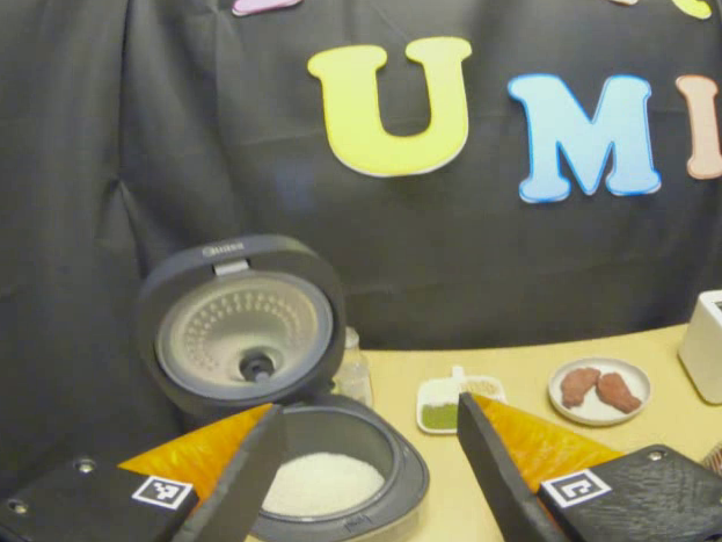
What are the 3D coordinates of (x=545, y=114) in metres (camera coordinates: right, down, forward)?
(0.412, -0.385, 0.680)

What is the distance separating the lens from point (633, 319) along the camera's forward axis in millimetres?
814

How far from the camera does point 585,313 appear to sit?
828 mm

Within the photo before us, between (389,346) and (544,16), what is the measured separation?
1.008 metres

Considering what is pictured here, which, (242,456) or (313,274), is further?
(313,274)

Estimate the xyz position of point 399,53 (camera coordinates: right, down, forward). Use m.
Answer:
(0.082, -0.537, 0.680)

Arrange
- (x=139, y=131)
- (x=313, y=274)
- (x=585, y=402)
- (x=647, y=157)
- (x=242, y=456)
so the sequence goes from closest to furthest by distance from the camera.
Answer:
(x=242, y=456) → (x=313, y=274) → (x=585, y=402) → (x=647, y=157) → (x=139, y=131)

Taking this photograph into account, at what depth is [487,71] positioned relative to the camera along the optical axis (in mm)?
667

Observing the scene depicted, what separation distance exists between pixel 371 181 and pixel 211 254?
0.524 meters

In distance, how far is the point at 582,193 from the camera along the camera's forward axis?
2.387 feet

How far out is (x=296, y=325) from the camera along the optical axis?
454mm

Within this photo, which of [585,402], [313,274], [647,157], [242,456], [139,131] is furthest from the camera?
[139,131]

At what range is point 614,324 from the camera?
2.711 ft

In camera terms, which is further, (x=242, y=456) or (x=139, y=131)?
(x=139, y=131)

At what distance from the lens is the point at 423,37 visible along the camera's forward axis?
2.157ft

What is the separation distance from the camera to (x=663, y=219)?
0.706 meters

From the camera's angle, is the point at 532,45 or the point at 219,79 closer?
the point at 532,45

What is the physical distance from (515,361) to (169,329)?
28.66 inches

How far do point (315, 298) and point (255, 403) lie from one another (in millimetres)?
188

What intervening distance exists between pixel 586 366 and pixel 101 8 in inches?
64.97

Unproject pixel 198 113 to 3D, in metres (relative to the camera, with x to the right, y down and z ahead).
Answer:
(-0.418, -0.440, 0.793)

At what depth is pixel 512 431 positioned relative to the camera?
0.374ft

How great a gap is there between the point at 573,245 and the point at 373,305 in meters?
0.510
